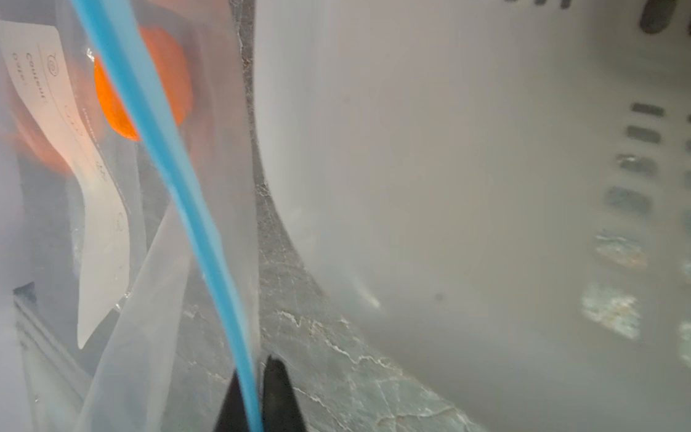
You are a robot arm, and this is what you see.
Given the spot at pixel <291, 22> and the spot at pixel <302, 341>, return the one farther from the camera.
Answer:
spot at pixel <302, 341>
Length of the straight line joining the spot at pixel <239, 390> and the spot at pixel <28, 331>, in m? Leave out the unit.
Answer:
0.608
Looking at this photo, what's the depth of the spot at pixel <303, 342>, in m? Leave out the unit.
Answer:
0.236
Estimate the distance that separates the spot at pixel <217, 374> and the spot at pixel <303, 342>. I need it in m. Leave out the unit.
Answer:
0.091
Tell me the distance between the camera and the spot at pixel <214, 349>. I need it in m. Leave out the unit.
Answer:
0.282
